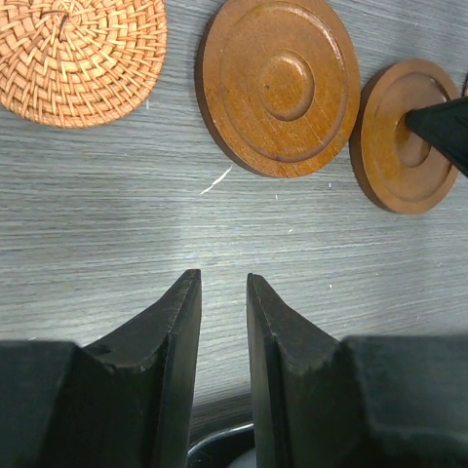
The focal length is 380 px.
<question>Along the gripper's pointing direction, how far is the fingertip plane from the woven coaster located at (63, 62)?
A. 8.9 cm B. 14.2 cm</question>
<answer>A. 8.9 cm</answer>
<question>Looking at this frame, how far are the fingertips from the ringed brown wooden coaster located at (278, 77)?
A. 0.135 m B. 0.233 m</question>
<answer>A. 0.135 m</answer>
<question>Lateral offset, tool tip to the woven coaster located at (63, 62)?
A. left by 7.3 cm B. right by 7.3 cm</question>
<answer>A. left by 7.3 cm</answer>
